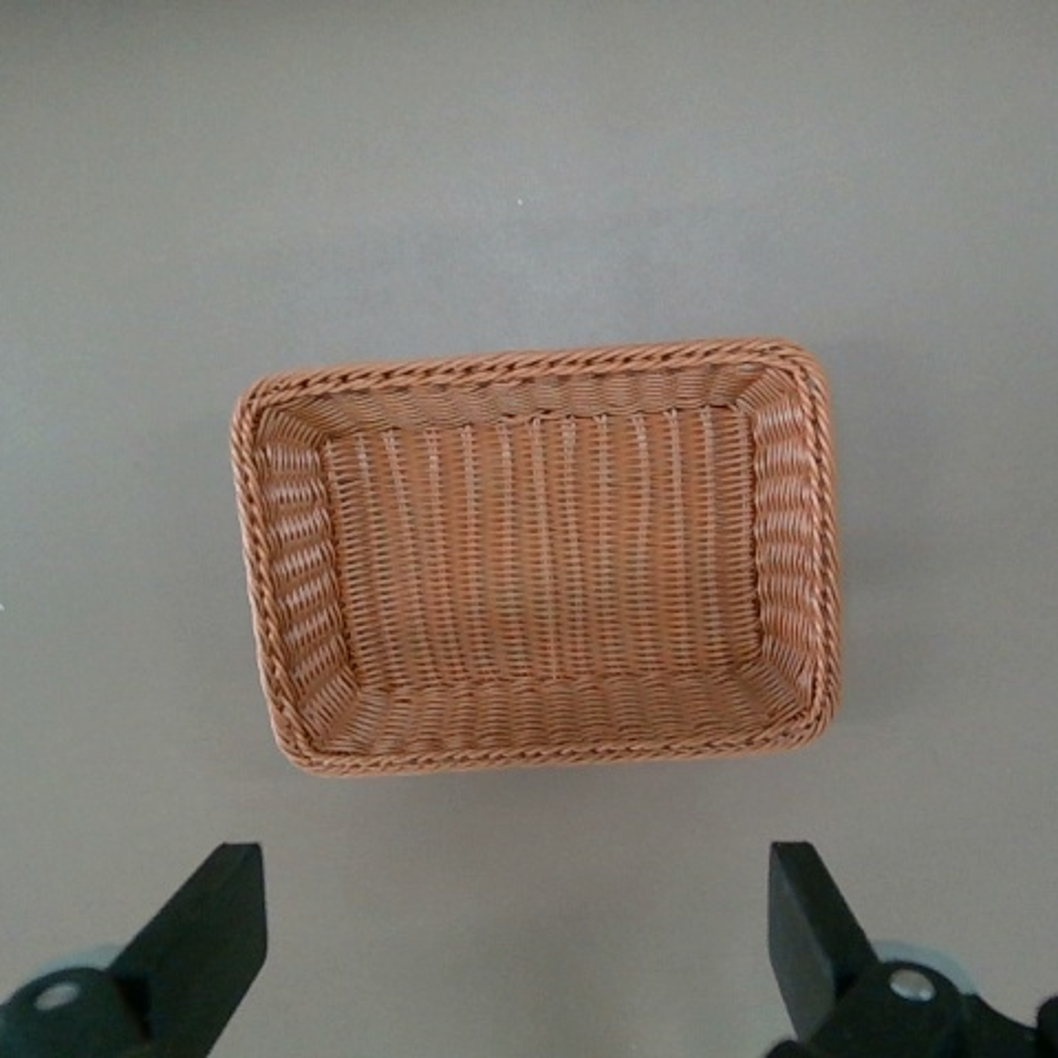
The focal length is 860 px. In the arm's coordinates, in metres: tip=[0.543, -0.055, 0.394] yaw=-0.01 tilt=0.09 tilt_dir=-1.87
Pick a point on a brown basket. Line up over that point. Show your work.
Brown basket: pixel (525, 556)
Where the gripper would land: (573, 527)
Error right in the image ≈ -0.032 m
Error up in the image ≈ -0.017 m
Image right, in the arm's axes = (cos(yaw), sin(yaw)) = (cos(-0.01), sin(-0.01)) = (1.000, -0.010)
Image up, in the arm's axes = (-sin(yaw), cos(yaw)) = (0.010, 1.000)
Move = error right * image right + error up * image up = -0.032 * (1.000, -0.010) + (-0.017) * (0.010, 1.000) = (-0.032, -0.017) m
Target = tip + move = (0.543, -0.055) + (-0.032, -0.017) = (0.511, -0.072) m
Length of the move = sqrt((-0.032)^2 + (-0.017)^2) = 0.036 m
Lined up before moving (within 0.02 m)? 0.036 >= 0.02, so no
